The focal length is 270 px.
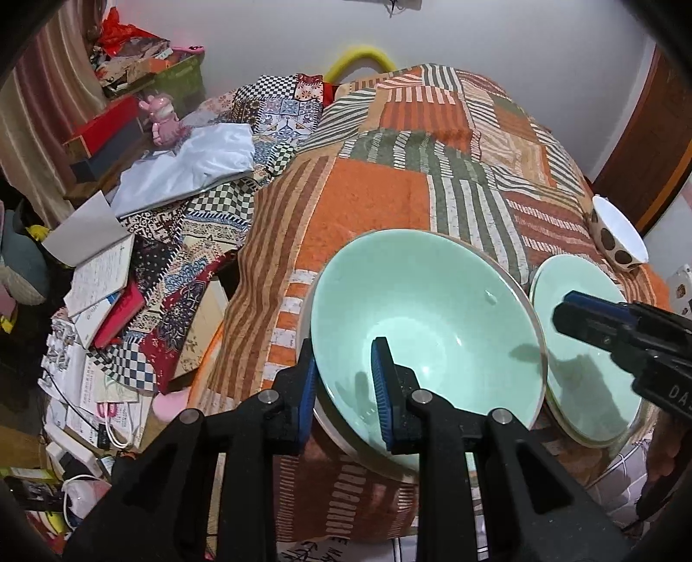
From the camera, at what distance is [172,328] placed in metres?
0.31

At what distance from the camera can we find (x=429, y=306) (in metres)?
0.17

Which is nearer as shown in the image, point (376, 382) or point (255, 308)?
point (376, 382)

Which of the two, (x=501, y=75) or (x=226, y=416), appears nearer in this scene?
(x=226, y=416)

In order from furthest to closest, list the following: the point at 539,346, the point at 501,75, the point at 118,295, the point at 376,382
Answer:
the point at 501,75
the point at 118,295
the point at 539,346
the point at 376,382

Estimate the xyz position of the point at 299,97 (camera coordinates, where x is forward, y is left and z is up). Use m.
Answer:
(0.779, 0.171, 0.651)

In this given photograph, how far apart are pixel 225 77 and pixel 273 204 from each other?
5.246 feet

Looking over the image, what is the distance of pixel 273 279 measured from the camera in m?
0.21

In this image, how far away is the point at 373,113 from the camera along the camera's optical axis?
432 mm

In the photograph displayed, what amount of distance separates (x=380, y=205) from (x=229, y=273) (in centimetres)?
23.3

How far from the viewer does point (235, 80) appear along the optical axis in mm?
1188

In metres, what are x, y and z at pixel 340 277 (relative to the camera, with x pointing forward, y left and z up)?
(0.137, 0.003, 0.001)

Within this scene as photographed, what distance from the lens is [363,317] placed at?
15.0 cm

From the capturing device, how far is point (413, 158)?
0.32 m

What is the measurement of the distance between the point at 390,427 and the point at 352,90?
0.90m

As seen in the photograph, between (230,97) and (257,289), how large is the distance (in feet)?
3.16

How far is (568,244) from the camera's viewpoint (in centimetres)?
25.0

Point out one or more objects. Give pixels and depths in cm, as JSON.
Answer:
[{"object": "mint-green glazed bowl", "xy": [424, 311], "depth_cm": 16.9}]
